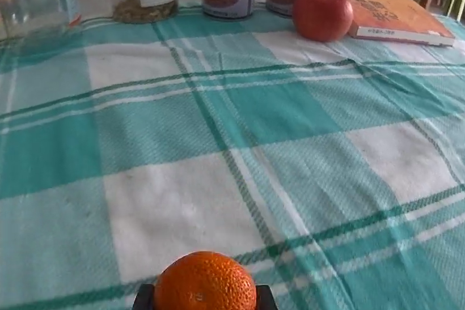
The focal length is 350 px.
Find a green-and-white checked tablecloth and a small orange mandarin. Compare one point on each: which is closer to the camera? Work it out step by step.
Green-and-white checked tablecloth: pixel (263, 148), depth ≈ 23.2 cm
Small orange mandarin: pixel (205, 304), depth ≈ 10.0 cm
Depths: 10.0 < 23.2
Answer: small orange mandarin
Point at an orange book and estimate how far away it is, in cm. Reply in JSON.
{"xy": [394, 15], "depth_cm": 37.4}
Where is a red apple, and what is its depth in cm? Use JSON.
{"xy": [321, 15], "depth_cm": 31.0}
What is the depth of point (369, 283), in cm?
17.2
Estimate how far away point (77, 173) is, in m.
0.214
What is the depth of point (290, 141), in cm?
23.7
